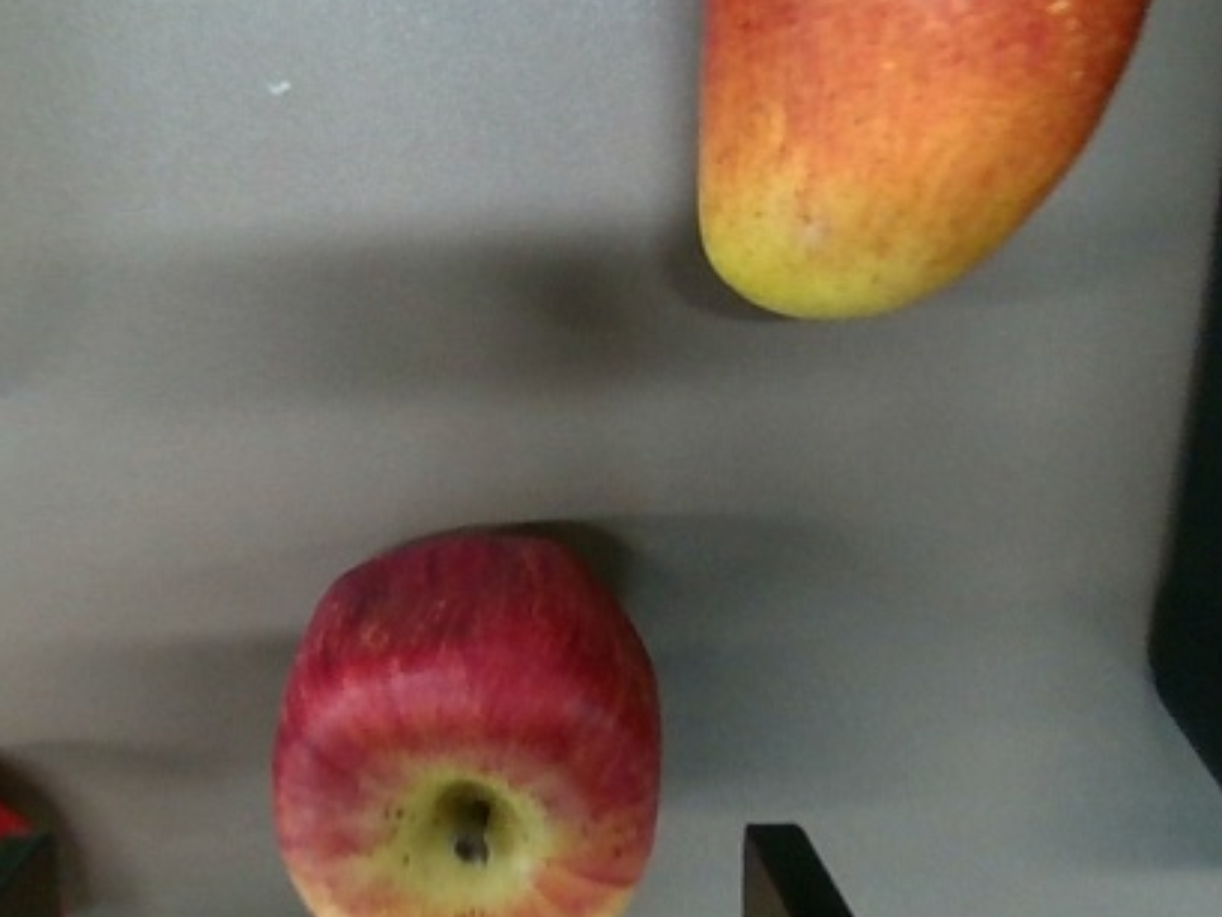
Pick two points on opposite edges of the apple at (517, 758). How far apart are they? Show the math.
Real size ≈ 6.1 cm
Endpoints: (273, 758), (658, 758)
Apparent size = 658 − 273 = 385 px
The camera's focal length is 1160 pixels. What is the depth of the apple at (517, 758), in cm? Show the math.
Depth = focal length × real size / apparent size = 1160 × 6.1 / 385 = 18.4 cm
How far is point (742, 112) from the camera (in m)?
0.162
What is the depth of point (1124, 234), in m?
0.205
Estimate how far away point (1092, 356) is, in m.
0.212
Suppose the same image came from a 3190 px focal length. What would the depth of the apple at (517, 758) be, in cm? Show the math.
Depth = focal length × real size / apparent size = 3190 × 6.1 / 385 = 50.5 cm
